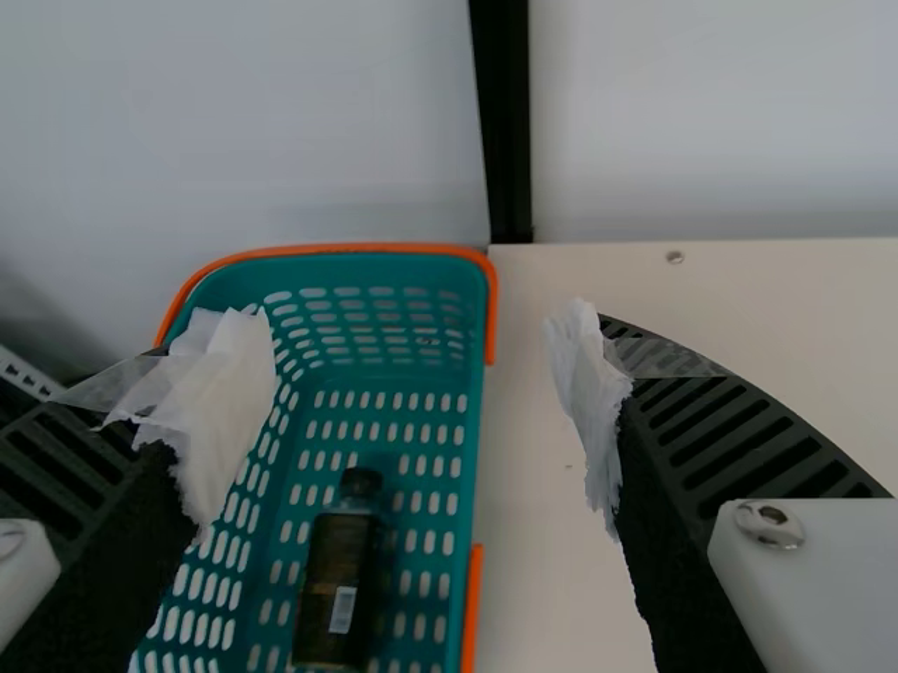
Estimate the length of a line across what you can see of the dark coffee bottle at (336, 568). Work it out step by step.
Actual size: about 6.7 cm
Edges: (308, 563), (382, 577)
Size in the image = sqrt((382 - 308)^2 + (577 - 563)^2) = 75 px
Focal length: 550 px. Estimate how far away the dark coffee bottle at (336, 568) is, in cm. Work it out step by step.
Distance from the camera = focal length * actual size / size in the image = 550 * 6.7 / 75 = 49.1 cm
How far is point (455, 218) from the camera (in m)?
0.58
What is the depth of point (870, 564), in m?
0.06
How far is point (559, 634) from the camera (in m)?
0.35
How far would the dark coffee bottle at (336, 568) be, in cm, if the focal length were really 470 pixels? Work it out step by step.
Distance from the camera = focal length * actual size / size in the image = 470 * 6.7 / 75 = 42.0 cm
